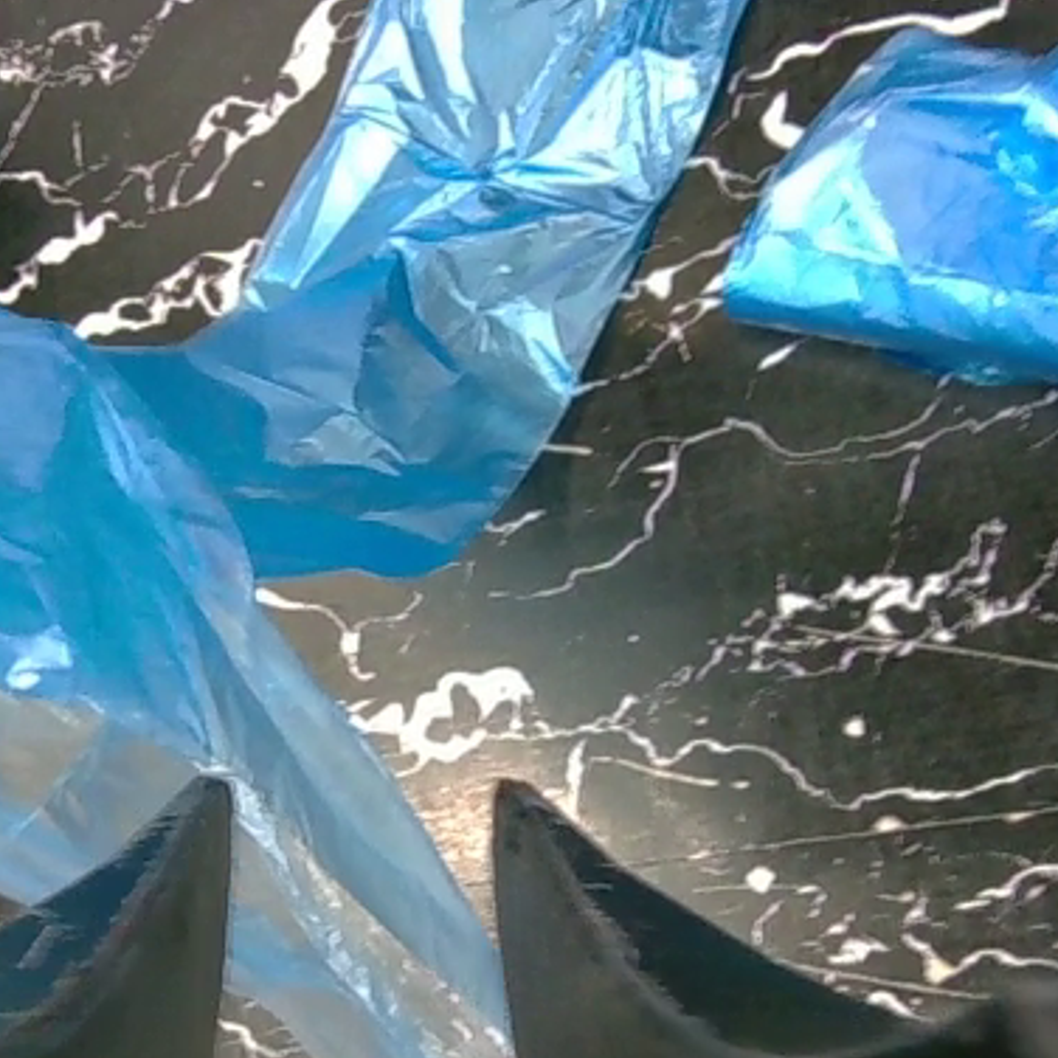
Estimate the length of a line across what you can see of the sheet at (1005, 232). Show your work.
Physical size ≈ 7.1 cm
Endpoints: (987, 380), (1028, 58)
Size in pixels = √((1028 − 987)² + (380 − 58)²) = 325 px
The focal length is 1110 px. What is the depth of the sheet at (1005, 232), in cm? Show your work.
Depth = focal length × physical size ÷ size in pixels = 1110 × 7.1 ÷ 325 = 24.2 cm
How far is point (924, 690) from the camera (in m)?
0.287
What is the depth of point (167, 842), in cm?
11.9
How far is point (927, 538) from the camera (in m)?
0.286
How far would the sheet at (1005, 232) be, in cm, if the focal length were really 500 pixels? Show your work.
Depth = focal length × physical size ÷ size in pixels = 500 × 7.1 ÷ 325 = 10.9 cm
